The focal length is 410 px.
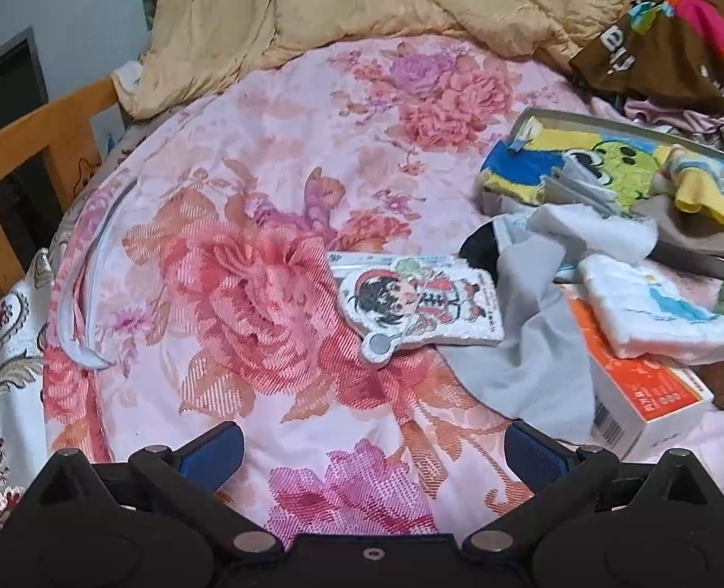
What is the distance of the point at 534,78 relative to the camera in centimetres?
64.8

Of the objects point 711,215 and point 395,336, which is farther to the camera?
point 711,215

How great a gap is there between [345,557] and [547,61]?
0.877 m

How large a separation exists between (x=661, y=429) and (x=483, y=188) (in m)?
0.304

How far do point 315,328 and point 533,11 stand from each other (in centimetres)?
82.9

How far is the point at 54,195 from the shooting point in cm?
44.6

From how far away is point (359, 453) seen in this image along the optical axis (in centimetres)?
17.4

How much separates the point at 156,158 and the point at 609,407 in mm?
420

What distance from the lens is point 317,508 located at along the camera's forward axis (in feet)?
0.524

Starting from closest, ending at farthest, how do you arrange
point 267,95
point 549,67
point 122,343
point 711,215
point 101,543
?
point 101,543 → point 122,343 → point 711,215 → point 267,95 → point 549,67

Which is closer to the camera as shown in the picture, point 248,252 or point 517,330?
point 517,330

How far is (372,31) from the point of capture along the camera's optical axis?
684 mm

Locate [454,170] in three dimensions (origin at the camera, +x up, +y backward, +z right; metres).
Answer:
(0.157, -0.489, 0.115)

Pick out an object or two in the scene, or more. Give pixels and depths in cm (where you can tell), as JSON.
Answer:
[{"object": "pink floral quilt", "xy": [272, 258], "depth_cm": 28.0}, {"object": "wooden rail", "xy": [7, 171]}, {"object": "grey cloth", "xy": [532, 366], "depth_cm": 20.1}, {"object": "cartoon pouch", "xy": [418, 301], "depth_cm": 23.3}]

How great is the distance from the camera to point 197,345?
0.195 meters

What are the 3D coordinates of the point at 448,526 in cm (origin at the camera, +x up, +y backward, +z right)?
(-9.7, -14.7, 3.6)

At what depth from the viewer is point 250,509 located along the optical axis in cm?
14.6

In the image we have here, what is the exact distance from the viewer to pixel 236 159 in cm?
37.7
